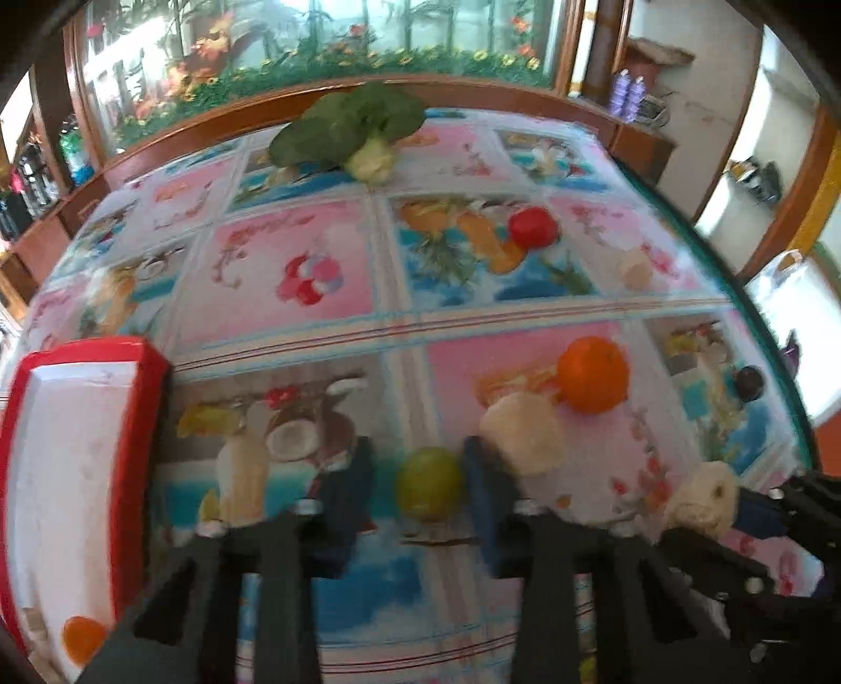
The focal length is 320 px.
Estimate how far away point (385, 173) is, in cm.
22.6
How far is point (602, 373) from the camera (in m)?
0.121
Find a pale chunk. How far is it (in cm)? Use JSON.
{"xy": [523, 434], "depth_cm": 10.5}
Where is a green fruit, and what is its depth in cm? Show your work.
Position in the image: (430, 482)
Endpoints: (395, 485), (463, 485)
Apparent span = 463 - 395 = 68 px
True span ≈ 2.3 cm
Distance from the camera = focal length * true span / apparent span = 320 * 2.3 / 68 = 10.8 cm
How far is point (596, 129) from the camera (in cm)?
84.8
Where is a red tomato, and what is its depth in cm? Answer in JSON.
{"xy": [534, 227], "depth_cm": 18.5}
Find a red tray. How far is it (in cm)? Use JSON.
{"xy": [142, 421], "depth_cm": 10.3}
